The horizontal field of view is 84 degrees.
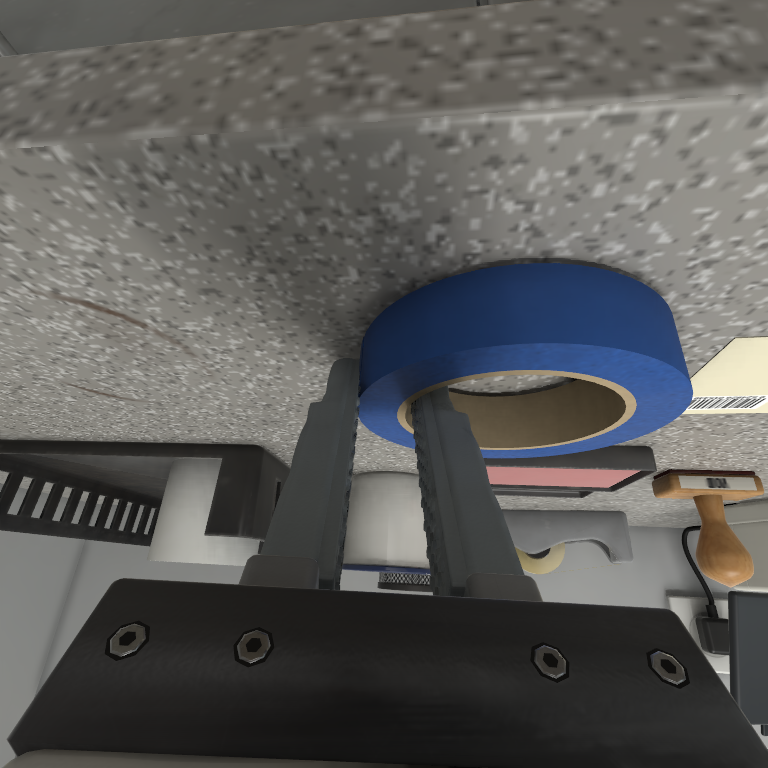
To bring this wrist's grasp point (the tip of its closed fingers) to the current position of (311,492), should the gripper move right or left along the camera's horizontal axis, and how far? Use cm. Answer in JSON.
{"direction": "left", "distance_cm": 1.7}

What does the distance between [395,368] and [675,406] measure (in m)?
0.093

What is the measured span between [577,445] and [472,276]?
0.101 m

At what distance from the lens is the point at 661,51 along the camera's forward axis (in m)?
0.083

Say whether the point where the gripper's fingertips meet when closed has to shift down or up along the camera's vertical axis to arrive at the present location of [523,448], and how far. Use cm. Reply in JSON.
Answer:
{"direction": "down", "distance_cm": 3.0}

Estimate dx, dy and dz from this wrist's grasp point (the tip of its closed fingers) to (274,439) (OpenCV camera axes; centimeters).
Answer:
(-7.8, 4.0, 12.8)

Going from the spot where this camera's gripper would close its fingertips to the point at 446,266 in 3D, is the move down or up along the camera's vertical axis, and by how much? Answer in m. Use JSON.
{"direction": "up", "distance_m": 0.033}

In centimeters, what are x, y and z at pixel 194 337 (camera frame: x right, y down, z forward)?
(-7.6, -1.9, 16.9)

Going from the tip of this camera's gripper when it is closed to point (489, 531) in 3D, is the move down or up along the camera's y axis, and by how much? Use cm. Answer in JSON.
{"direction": "down", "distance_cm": 3.1}

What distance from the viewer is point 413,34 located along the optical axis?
0.311 feet

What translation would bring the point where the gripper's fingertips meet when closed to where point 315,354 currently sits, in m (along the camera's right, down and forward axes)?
(-0.030, -0.011, 0.008)

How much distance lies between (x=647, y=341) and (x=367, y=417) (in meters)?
0.094

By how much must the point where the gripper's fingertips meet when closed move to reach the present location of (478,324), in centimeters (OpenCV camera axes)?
(2.4, -1.4, -5.7)

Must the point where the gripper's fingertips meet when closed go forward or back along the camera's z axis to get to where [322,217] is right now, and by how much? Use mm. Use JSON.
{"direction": "back", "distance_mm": 60}

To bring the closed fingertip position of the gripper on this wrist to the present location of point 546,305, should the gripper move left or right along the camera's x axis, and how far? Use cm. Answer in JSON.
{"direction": "right", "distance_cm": 4.1}

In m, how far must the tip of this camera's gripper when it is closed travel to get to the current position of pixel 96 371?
0.145

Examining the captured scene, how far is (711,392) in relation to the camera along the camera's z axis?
18.8 cm

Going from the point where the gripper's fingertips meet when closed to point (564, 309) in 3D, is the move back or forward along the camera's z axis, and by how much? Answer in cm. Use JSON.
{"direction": "back", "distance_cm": 6.0}

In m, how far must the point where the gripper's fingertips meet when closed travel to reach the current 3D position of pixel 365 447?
0.143

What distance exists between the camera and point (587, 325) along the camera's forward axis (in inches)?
4.20
